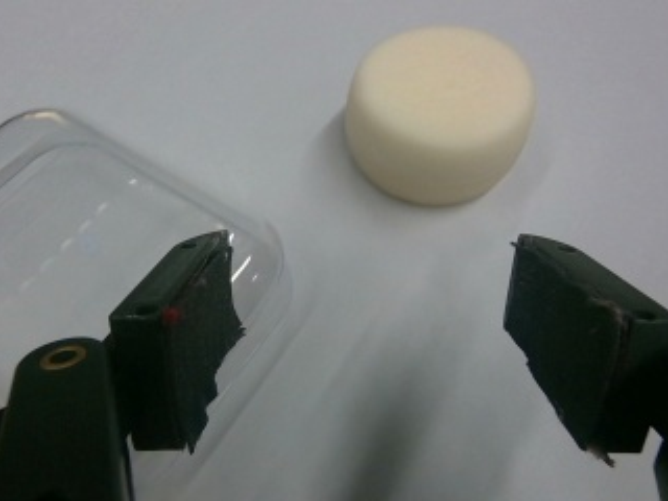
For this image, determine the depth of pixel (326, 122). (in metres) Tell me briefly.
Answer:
From the viewpoint of this photo, pixel (326, 122) is 0.198 metres away.
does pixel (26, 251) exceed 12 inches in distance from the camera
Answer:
No
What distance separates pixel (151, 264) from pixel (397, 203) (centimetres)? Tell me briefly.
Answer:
distance from pixel (151, 264) to pixel (397, 203) is roughly 9.6 centimetres
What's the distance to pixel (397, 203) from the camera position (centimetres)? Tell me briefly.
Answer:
Along the camera's viewing axis, pixel (397, 203) is 17.6 centimetres out.
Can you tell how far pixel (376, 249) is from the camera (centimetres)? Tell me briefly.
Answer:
Pixel (376, 249) has a depth from the camera of 16.7 centimetres.
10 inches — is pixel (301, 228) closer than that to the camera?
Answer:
Yes
